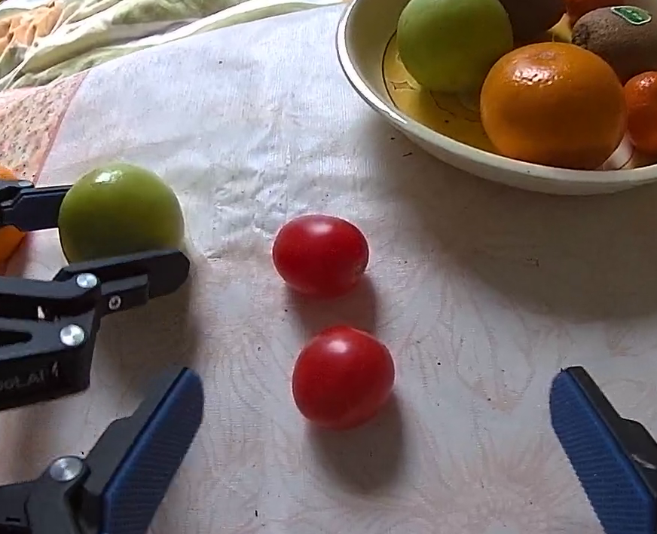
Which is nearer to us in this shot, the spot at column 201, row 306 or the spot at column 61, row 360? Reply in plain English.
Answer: The spot at column 61, row 360 is the nearer one.
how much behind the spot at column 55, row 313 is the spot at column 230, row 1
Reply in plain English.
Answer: It's 521 mm farther away.
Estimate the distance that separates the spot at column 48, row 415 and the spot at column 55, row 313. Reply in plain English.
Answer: Straight line: 86 mm.
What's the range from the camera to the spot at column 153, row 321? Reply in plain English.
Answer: Estimated at 185 mm.
